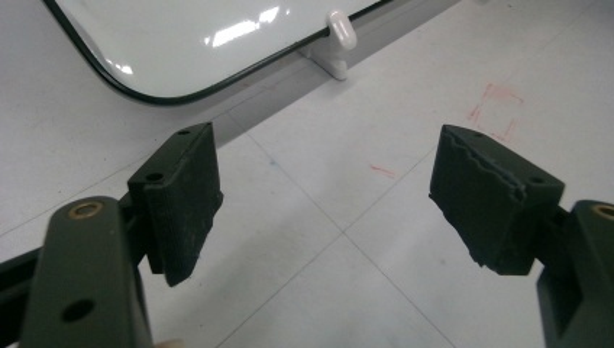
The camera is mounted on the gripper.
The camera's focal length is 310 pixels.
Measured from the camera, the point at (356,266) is 136 mm away.
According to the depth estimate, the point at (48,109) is 164 mm from the camera.
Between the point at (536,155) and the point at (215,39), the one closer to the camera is the point at (215,39).
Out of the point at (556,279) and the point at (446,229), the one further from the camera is the point at (446,229).
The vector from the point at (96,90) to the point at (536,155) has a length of 255 mm.
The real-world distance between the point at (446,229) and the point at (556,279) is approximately 83 mm.
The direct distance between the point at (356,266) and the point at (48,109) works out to 177 mm.
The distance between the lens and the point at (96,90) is 174 mm.
